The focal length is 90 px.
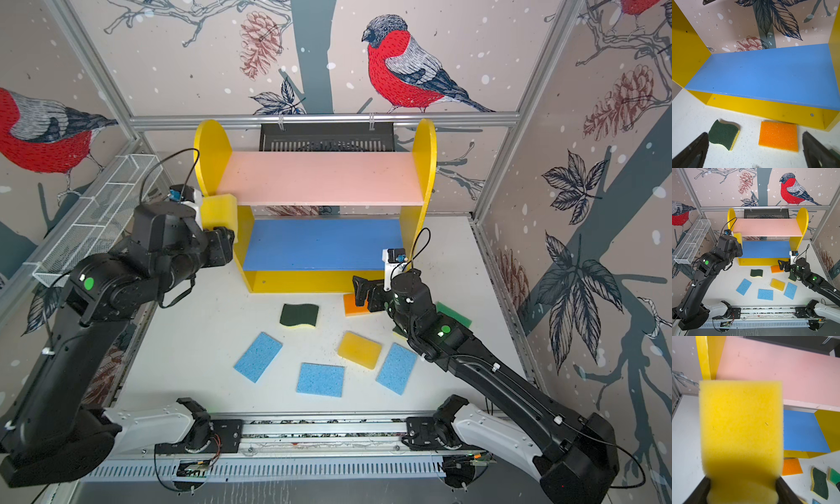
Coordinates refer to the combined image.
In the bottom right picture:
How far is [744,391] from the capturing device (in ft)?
0.248

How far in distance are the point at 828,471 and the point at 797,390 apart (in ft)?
1.990

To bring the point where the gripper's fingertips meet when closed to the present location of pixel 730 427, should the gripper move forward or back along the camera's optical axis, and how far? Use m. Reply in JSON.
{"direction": "back", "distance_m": 0.020}

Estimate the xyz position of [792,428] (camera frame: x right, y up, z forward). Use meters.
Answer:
(0.171, -0.038, 0.490)

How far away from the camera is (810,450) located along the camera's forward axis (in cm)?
45.8

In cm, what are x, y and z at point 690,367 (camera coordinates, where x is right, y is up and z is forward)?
(-36.6, 27.8, 47.5)

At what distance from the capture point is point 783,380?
0.645ft

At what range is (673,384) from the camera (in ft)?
1.697

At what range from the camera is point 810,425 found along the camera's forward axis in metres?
0.530

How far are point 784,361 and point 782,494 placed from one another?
0.251 metres

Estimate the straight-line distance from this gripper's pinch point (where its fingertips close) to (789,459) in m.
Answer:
0.509

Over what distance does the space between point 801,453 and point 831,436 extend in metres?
0.172

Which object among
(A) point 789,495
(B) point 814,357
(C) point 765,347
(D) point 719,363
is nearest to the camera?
(A) point 789,495

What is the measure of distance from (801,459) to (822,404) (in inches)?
18.85

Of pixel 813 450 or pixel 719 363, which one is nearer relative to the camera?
pixel 719 363

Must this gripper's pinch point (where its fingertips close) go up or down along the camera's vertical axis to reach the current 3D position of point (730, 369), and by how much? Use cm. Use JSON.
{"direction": "up", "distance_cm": 13.8}

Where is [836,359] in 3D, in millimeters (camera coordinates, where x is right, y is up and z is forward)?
(236, 170, 318)

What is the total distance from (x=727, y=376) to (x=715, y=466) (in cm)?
14.1

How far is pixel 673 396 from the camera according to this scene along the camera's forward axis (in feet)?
1.830

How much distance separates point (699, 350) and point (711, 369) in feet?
0.083

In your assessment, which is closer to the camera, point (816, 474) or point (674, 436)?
point (674, 436)

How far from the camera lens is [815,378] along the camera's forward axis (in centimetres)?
23.2

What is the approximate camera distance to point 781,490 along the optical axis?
0.072 metres

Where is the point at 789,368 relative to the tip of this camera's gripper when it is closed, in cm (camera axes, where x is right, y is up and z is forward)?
(8.9, 15.7, 13.1)

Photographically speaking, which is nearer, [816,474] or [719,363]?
[719,363]

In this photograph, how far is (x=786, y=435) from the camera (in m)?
0.463

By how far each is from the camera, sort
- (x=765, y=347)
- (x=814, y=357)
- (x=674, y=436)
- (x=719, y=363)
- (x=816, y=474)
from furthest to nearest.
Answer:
(x=816, y=474) > (x=674, y=436) > (x=814, y=357) > (x=765, y=347) > (x=719, y=363)
